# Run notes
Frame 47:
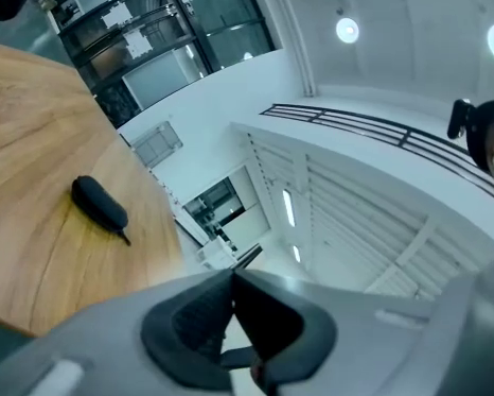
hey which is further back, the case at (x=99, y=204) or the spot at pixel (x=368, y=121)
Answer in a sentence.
Of the case at (x=99, y=204) and the spot at pixel (x=368, y=121), the one farther from the camera is the spot at pixel (x=368, y=121).
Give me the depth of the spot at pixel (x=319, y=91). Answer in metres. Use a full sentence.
The distance from the camera to the spot at pixel (x=319, y=91) comes out to 3.31 metres.
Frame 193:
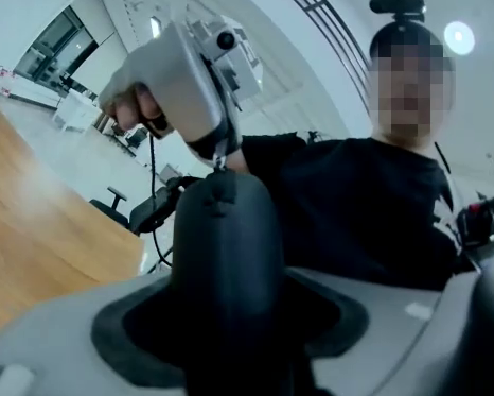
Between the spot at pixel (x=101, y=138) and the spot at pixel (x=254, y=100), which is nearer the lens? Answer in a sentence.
Of the spot at pixel (x=254, y=100) and the spot at pixel (x=101, y=138), nearest the camera position is the spot at pixel (x=254, y=100).
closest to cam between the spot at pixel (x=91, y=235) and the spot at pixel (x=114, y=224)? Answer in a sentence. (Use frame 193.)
Measured from the camera, the closer of the spot at pixel (x=91, y=235) and the spot at pixel (x=114, y=224) is the spot at pixel (x=91, y=235).
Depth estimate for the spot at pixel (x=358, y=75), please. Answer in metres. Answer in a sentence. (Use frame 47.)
The estimated depth of the spot at pixel (x=358, y=75) from the camera is 2.46 metres.
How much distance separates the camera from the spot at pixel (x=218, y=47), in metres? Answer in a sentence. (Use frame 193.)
Measured from the camera, the spot at pixel (x=218, y=47) is 0.10 metres away.
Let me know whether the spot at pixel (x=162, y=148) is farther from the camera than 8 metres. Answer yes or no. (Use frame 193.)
No.
